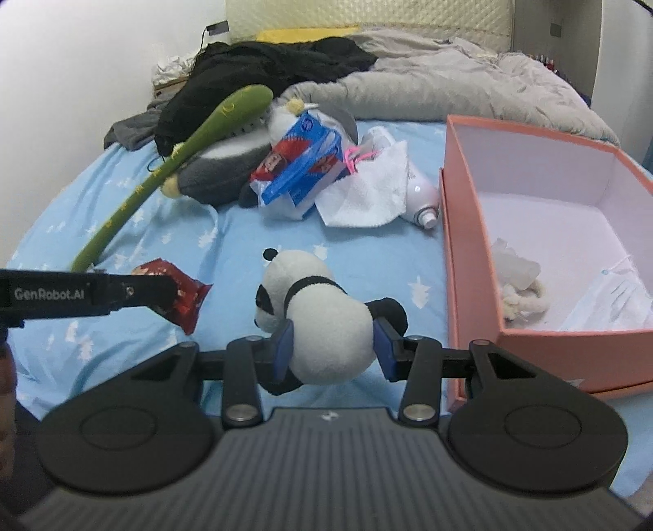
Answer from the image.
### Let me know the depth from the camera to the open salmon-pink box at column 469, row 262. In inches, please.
8.7 in.

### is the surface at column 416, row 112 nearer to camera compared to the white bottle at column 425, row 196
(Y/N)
N.

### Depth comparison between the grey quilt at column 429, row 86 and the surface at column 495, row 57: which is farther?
The surface at column 495, row 57.

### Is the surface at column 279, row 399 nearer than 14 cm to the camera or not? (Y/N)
N.

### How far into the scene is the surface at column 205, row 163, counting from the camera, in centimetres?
40.3 cm.

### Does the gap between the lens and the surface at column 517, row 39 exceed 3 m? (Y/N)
N.

